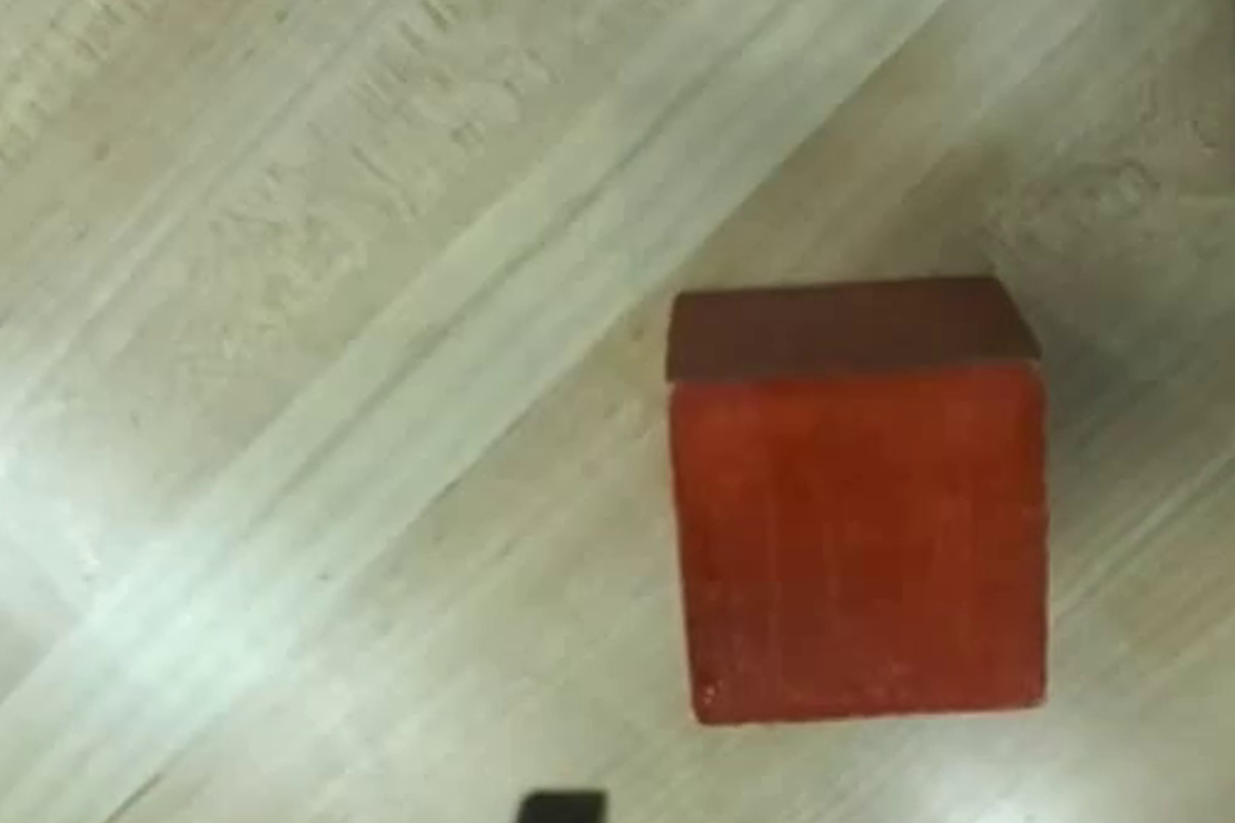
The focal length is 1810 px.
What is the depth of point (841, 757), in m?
0.31
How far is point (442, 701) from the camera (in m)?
0.31
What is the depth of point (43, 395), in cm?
28.5
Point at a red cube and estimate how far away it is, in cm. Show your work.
Pixel: (864, 543)
Edges: (673, 510), (1047, 489)
Size in the image = √((1047 − 673)² + (510 − 489)²) = 375 px
Actual size ≈ 4.9 cm
Distance = focal length × actual size ÷ size in the image = 1810 × 4.9 ÷ 375 = 23.7 cm
